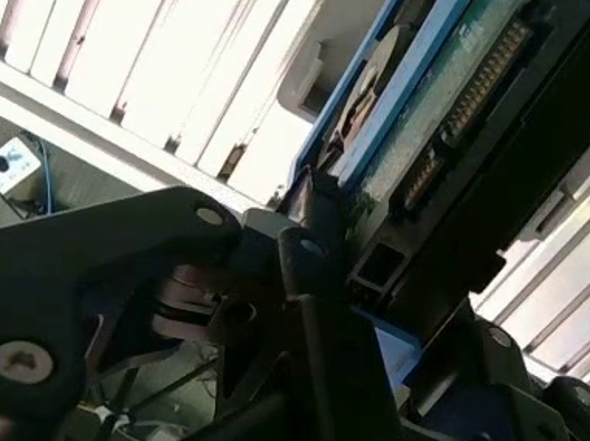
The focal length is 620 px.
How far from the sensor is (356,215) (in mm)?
134

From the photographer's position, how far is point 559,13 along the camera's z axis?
0.318 feet

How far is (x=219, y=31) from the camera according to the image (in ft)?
1.29

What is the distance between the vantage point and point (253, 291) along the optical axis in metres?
0.11

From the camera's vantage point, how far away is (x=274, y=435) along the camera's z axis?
0.08 metres

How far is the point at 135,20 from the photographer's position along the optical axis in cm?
39.6

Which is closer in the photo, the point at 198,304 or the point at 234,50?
the point at 198,304

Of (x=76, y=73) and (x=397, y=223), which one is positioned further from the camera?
(x=76, y=73)

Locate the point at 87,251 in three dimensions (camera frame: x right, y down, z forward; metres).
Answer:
(-0.030, 0.005, 0.089)

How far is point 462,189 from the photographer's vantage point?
0.363ft

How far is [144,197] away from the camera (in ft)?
0.35

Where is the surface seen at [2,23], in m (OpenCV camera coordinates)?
(-0.183, -0.122, 0.405)

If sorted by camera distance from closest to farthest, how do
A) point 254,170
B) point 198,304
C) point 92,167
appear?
point 198,304, point 254,170, point 92,167

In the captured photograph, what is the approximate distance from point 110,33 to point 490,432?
1.218 feet

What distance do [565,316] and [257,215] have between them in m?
0.41

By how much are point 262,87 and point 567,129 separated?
320 mm

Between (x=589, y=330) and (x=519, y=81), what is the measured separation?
0.43 m

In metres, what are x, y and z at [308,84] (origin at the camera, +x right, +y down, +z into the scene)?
(0.009, -0.083, 0.385)

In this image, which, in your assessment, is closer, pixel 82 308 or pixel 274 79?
pixel 82 308

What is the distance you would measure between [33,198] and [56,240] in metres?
1.41

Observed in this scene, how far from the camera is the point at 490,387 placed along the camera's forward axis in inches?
4.03

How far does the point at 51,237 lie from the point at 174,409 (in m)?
1.64

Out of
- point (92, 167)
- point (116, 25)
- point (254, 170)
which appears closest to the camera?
point (116, 25)
